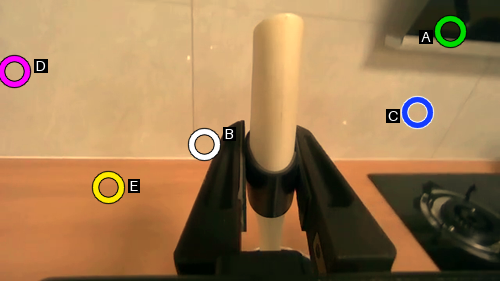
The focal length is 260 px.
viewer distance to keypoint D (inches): 21.7
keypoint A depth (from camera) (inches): 22.5
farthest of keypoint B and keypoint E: keypoint B
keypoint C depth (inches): 31.4
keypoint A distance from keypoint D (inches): 38.8
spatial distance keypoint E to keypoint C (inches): 35.9
